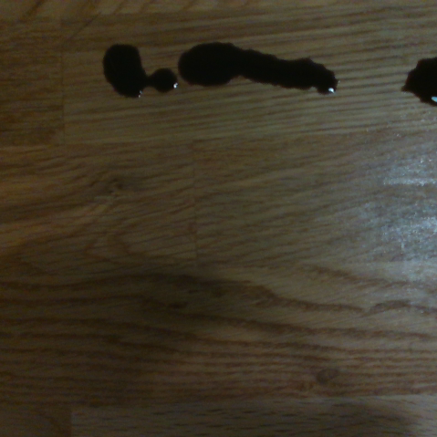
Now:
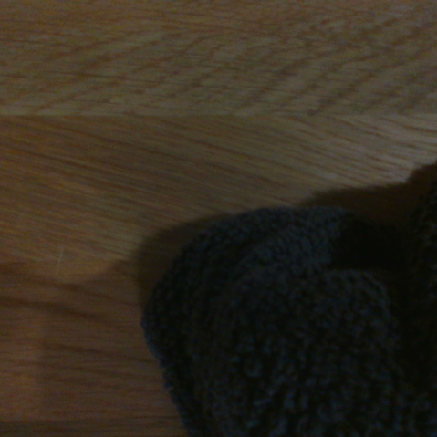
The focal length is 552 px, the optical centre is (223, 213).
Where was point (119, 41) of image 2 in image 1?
out of view
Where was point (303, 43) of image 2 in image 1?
out of view
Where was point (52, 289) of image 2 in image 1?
out of view
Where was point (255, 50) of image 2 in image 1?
out of view
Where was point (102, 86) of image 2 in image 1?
out of view
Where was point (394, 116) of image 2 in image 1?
out of view
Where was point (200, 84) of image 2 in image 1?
out of view
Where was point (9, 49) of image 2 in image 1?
out of view
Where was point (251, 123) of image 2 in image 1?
out of view
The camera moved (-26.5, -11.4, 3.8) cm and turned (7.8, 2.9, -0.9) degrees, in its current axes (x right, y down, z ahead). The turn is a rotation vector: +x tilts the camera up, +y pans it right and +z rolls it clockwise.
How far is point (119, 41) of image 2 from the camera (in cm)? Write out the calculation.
Same point in image 1: out of view, so can't triangulate
Estimated depth ≈ 19.8 cm
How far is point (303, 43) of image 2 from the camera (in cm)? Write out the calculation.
Same point in image 1: out of view, so can't triangulate
Estimated depth ≈ 20.1 cm
